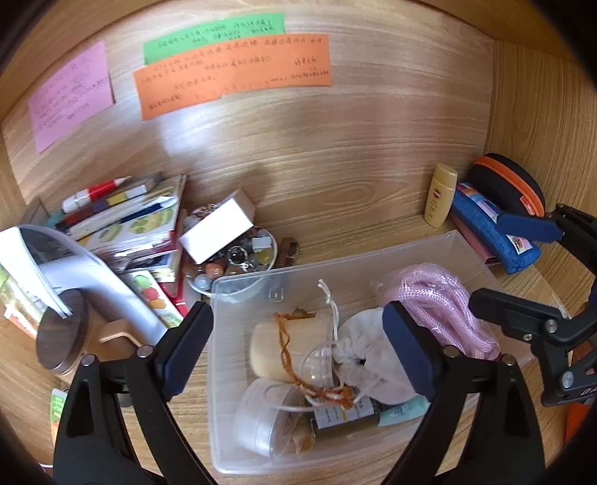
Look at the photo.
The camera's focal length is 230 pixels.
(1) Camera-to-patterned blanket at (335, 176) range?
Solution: No patterned blanket in view, so I can't say.
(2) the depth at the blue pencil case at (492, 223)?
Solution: 23.0 centimeters
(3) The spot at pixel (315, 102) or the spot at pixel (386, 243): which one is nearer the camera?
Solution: The spot at pixel (315, 102)
